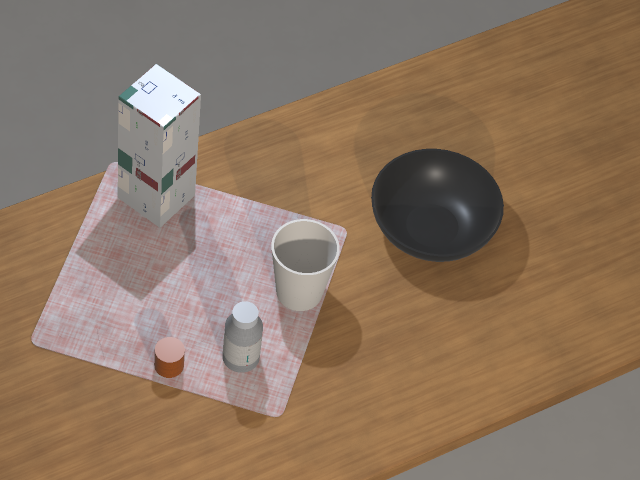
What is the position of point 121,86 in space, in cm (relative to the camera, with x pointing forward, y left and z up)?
(377.7, 36.0, 27.8)

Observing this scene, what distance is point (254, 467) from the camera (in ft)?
7.88

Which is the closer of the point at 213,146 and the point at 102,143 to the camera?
the point at 213,146

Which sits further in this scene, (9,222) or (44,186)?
(44,186)

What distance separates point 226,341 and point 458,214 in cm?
37.5

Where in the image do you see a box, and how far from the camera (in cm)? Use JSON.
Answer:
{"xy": [158, 144], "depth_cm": 245.0}

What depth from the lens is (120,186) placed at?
8.458 ft

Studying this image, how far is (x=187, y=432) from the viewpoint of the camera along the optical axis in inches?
95.30

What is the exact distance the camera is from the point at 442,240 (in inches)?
102.53

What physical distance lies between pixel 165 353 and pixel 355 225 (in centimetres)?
32.2

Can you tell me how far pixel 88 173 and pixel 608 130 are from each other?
1213 millimetres

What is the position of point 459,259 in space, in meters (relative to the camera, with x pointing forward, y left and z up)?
(2.595, -0.174, -0.024)

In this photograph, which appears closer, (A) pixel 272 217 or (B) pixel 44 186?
(A) pixel 272 217

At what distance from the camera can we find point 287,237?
250.0 cm

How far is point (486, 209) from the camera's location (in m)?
2.61

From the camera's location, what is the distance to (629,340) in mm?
2547

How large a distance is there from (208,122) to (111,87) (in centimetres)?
19.1

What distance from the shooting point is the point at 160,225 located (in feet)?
8.46

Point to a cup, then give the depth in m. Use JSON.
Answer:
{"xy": [303, 262], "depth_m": 2.542}
